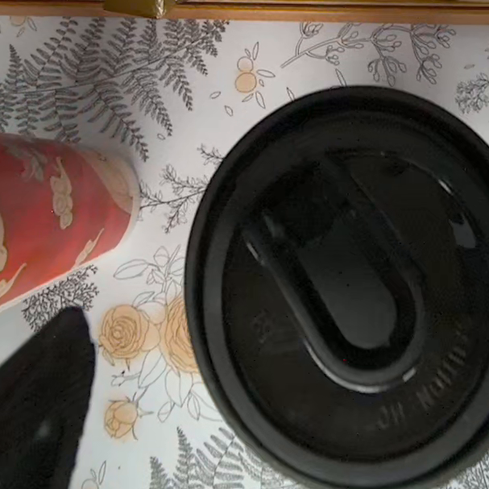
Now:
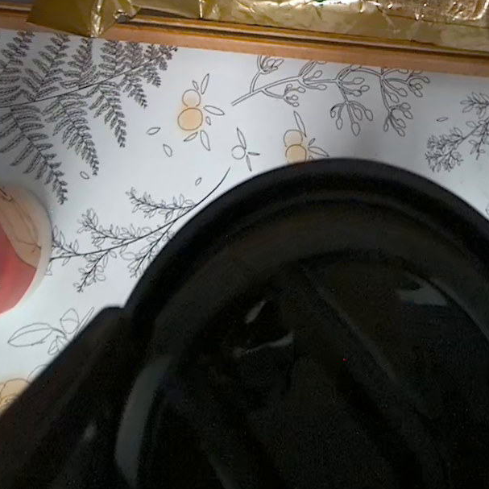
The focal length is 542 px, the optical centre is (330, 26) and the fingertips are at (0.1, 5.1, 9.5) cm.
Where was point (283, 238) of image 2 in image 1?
[307, 142]
